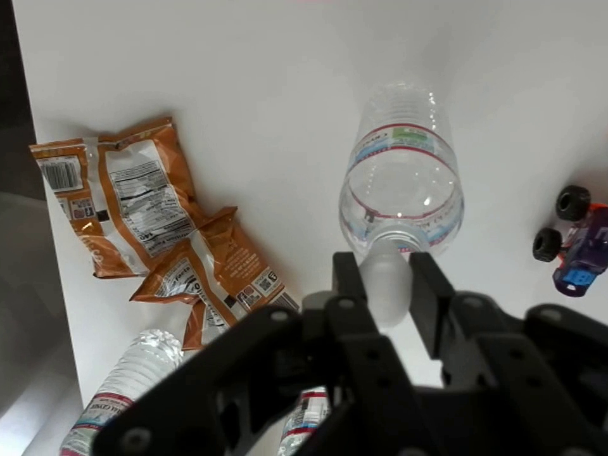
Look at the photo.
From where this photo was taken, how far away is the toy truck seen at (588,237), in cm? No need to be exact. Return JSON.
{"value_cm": 34}
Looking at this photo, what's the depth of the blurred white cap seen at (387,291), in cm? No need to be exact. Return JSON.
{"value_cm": 16}
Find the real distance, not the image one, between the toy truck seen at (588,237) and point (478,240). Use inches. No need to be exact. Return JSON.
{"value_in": 3}
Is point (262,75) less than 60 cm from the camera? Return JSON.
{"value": true}
